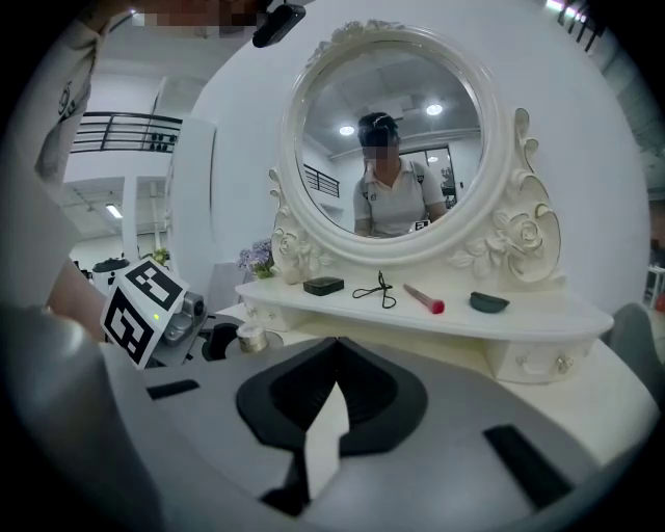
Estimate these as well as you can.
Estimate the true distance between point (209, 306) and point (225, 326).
Approximately 89.6 cm.
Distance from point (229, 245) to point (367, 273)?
Approximately 74.0 cm.
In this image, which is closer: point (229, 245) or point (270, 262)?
Point (270, 262).
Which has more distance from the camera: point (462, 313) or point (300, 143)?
Point (300, 143).
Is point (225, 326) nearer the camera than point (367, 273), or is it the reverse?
Point (225, 326).
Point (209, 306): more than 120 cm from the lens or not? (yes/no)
No.
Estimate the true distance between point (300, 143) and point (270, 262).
Approximately 35.2 cm.
